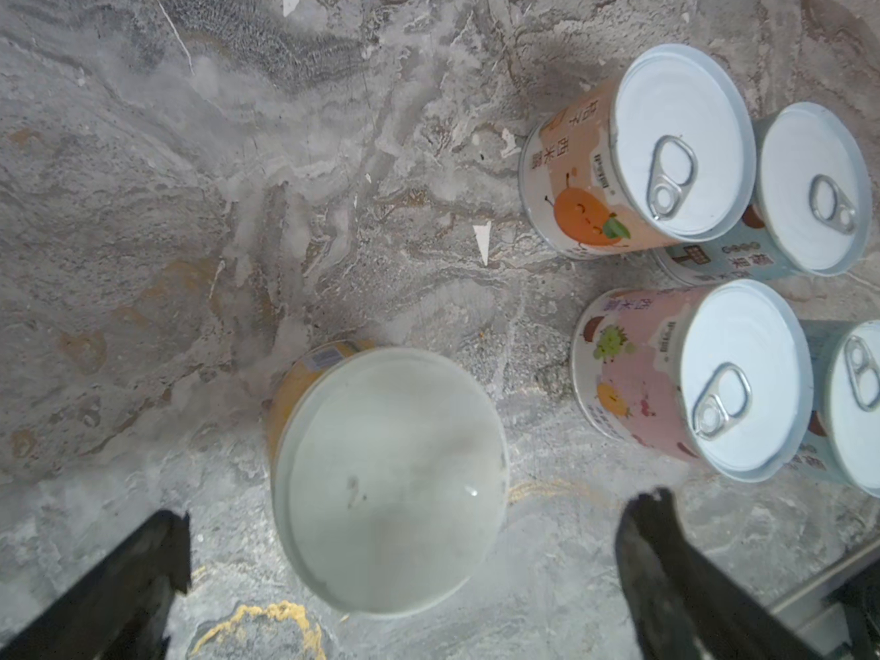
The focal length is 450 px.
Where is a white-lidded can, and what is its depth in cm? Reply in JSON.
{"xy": [637, 167], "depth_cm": 17.2}
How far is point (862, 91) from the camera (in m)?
0.325
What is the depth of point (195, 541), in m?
0.167
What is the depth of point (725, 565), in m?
0.248
